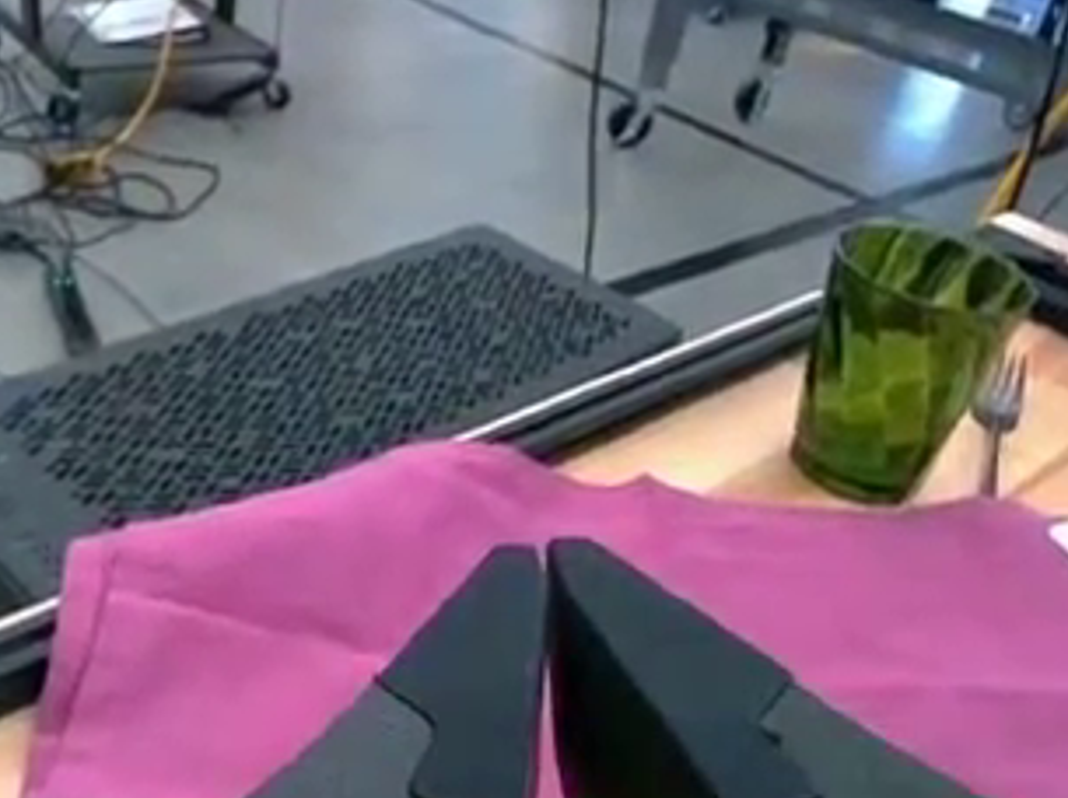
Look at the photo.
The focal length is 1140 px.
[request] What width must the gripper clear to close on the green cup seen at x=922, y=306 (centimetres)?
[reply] Around 7.7 cm, I'd say.
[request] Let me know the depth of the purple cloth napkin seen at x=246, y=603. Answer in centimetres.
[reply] 42.0 cm, roughly.
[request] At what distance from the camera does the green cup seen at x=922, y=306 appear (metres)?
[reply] Around 0.503 m.
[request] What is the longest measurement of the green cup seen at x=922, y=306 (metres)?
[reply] It measures roughly 0.135 m.
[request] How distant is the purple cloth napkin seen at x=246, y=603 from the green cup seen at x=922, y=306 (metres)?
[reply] Looks like 0.319 m.
